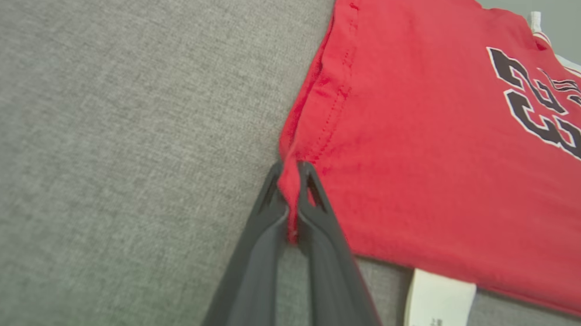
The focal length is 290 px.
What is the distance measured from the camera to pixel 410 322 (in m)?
0.099

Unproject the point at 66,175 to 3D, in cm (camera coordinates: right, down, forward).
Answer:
(-6.7, 0.4, 8.2)

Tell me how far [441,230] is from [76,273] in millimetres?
131

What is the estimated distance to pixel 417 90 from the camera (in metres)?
0.161

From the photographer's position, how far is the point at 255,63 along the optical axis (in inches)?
4.97

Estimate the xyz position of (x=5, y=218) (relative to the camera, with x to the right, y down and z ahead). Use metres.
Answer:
(-0.078, 0.015, 0.073)

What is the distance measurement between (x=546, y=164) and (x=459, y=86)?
0.068 m

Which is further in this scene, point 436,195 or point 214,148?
point 436,195

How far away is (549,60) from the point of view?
25.6cm

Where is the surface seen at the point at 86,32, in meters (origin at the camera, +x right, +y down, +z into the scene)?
(-0.078, -0.050, 0.103)

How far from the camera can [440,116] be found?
0.516 feet

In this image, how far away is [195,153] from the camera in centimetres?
9.9

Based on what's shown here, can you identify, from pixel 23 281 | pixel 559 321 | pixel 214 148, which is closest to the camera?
pixel 23 281

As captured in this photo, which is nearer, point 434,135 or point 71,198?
point 71,198

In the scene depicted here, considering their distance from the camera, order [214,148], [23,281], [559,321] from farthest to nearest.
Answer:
[559,321] → [214,148] → [23,281]

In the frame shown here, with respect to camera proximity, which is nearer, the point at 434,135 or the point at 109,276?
the point at 109,276

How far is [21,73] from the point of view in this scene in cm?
8.8

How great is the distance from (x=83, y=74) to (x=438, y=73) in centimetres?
18.4

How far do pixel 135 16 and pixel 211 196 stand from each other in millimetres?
85

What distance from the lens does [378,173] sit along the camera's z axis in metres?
0.124

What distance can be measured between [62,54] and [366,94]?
0.129m

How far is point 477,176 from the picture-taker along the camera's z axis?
145 millimetres

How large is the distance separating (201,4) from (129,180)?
0.093m
